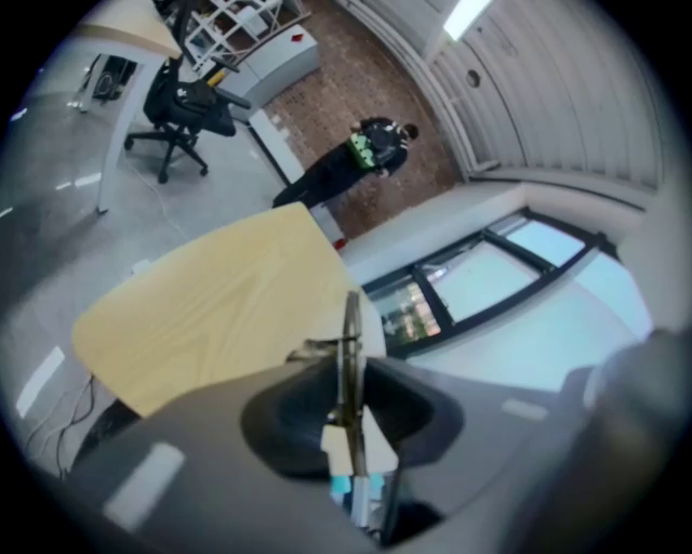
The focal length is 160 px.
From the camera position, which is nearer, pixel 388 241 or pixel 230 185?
pixel 230 185

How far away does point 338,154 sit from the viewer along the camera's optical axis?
126.2 cm

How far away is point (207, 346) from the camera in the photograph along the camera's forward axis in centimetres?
12.8

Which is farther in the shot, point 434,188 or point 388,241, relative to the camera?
point 434,188

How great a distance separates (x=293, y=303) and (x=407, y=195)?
2.622 meters

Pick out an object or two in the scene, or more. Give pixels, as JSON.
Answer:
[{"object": "office chair", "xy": [181, 99]}]

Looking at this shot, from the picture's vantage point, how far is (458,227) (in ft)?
4.616

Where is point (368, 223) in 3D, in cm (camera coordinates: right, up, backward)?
(34.8, 85.7, -255.9)

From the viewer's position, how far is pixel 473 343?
0.782 meters

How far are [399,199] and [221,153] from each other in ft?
7.894

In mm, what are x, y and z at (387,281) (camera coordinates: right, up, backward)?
(440, -60, -1720)

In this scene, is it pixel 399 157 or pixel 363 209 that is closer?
pixel 399 157

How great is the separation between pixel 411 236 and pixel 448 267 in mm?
484

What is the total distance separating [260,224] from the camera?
29.5cm

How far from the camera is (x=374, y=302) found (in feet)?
5.905

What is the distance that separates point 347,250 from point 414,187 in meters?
1.444

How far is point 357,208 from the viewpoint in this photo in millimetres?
2449

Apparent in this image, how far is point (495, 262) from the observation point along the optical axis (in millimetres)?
1131
